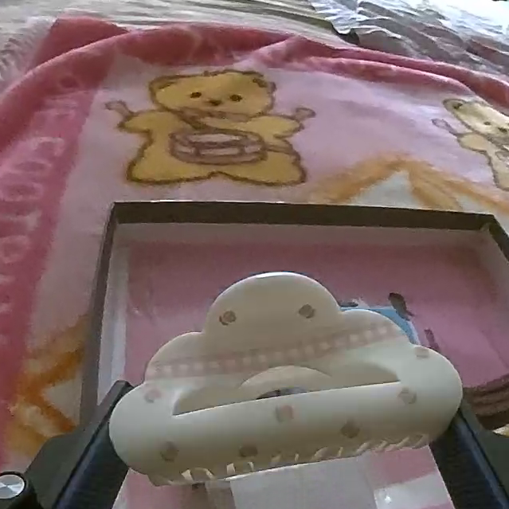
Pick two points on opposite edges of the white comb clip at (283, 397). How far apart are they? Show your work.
Physical size ≈ 4.2 cm
Edge pixels: (263, 274), (294, 464)
Size in the image = √((294 - 263)² + (464 - 274)²) = 193 px
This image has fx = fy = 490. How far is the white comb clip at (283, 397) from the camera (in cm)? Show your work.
Distance from the camera = focal length · physical size / size in the image = 490 · 4.2 / 193 = 10.7 cm
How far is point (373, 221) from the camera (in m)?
0.369
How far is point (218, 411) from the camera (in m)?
0.095
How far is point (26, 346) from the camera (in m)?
0.271
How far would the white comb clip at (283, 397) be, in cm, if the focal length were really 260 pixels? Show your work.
Distance from the camera = focal length · physical size / size in the image = 260 · 4.2 / 193 = 5.7 cm
